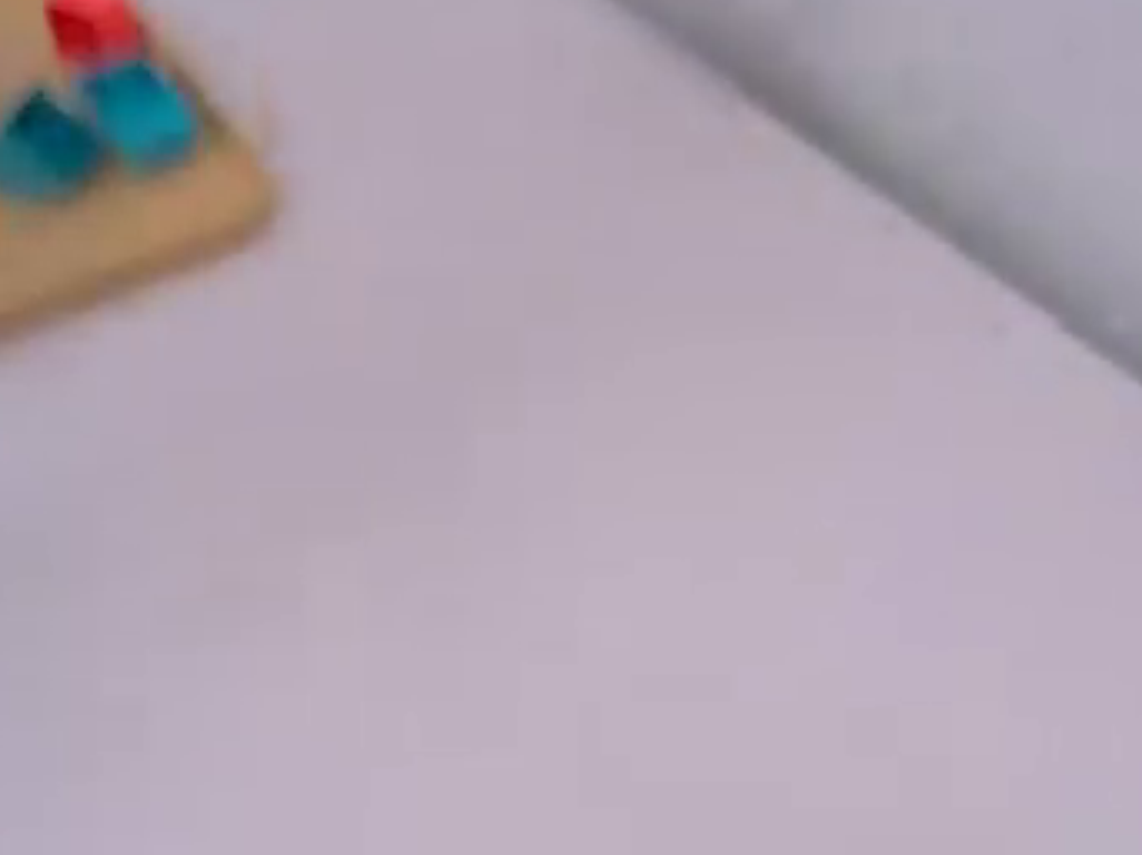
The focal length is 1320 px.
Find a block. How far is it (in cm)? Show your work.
Position in the image: (91, 18)
Edges: (51, 31), (130, 4)
Size in pixels = sqrt((130 - 51)^2 + (31 - 4)^2) = 83 px
Real size ≈ 3.5 cm
Depth = focal length * real size / size in pixels = 1320 * 3.5 / 83 = 55.7 cm
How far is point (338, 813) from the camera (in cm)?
32.8
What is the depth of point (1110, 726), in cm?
34.4
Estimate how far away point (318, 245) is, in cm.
48.4
